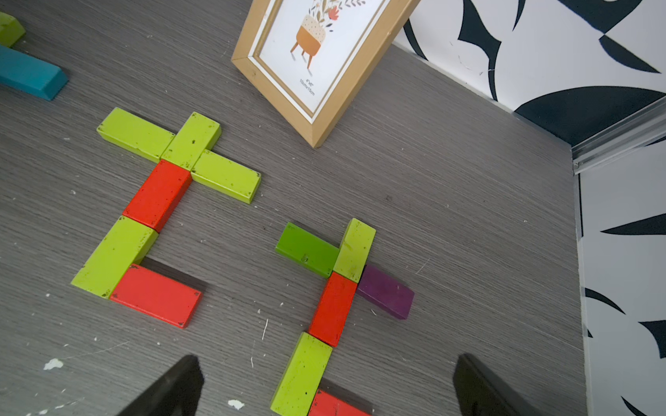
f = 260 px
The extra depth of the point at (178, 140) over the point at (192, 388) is 0.177 meters.
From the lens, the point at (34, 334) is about 0.199 meters away.
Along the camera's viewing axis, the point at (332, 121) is 0.281 meters out.
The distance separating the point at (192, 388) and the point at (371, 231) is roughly 0.219 meters.
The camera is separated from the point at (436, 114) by 0.401 meters.
